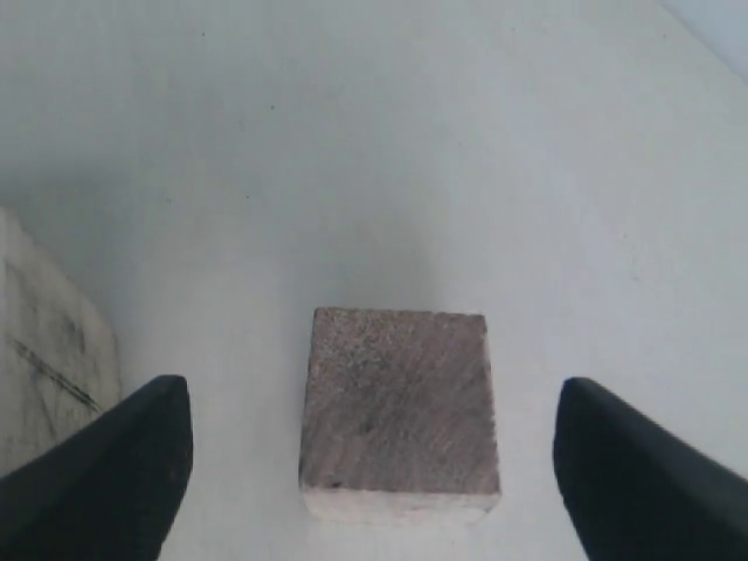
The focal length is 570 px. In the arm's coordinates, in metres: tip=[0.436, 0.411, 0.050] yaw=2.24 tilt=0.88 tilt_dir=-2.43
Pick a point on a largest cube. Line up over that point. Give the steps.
Largest cube: pixel (399, 435)
Going straight down, the gripper lands at: (373, 438)
Error right in the picture ≈ 0.006 m
Error up in the picture ≈ 0.001 m
Picture right, in the arm's axes = (cos(yaw), sin(yaw)) = (cos(2.24), sin(2.24)) = (-0.620, 0.784)
Picture up, in the arm's axes = (-sin(yaw), cos(yaw)) = (-0.784, -0.620)
Move = error right × picture right + error up × picture up = 0.006 × (-0.620, 0.784) + 0.001 × (-0.784, -0.620) = (-0.005, 0.004) m
New position = tip + move = (0.436, 0.411) + (-0.005, 0.004) = (0.431, 0.415) m
Length of the move = √((-0.005)² + 0.004²) = 0.006 m
Already lined up (within 0.02 m)? 0.006 < 0.02, so yes
